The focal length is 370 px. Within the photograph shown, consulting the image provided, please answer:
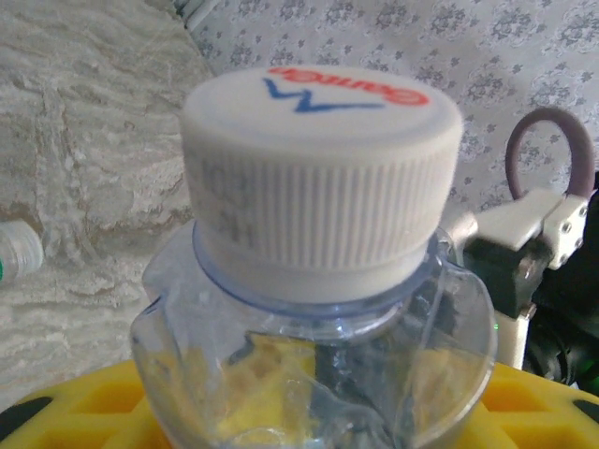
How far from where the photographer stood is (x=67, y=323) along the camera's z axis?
29.8cm

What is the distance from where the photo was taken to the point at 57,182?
34.1 cm

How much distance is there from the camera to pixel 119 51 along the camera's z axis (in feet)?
1.58

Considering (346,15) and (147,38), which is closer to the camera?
(147,38)

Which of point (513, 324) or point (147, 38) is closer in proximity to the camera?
point (513, 324)

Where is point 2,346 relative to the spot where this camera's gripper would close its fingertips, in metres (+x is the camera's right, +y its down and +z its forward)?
(-0.217, 0.052, 0.167)

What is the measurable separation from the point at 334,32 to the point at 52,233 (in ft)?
1.71

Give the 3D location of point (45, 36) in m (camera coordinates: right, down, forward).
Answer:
(-0.285, -0.208, 0.400)

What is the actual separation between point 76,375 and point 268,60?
0.59 metres

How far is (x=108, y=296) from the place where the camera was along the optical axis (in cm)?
33.4

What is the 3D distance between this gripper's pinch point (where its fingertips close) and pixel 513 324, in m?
0.12

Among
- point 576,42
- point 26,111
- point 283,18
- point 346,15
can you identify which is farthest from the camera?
point 283,18

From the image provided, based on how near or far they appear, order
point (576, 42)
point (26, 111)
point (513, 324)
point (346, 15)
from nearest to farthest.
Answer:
point (513, 324) → point (26, 111) → point (576, 42) → point (346, 15)

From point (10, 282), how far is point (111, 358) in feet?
0.32

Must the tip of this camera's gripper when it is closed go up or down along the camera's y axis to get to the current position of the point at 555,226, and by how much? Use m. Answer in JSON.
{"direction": "up", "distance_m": 0.034}

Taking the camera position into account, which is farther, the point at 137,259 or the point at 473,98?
the point at 473,98

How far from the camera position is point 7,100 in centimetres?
33.7

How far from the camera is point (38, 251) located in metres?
0.26

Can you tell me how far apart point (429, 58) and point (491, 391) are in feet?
1.97

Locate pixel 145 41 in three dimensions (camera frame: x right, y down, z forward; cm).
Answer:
(-23.3, -26.9, 53.4)

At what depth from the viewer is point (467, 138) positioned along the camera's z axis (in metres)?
0.58

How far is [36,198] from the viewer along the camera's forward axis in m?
0.32

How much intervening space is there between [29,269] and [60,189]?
10.4 centimetres

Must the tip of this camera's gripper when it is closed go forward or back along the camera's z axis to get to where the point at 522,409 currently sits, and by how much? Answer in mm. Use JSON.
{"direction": "back", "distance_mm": 27}

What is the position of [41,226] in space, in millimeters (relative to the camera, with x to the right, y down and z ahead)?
(-227, 2, 314)

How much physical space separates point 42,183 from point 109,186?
6.4cm

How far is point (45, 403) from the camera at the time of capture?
0.202 feet
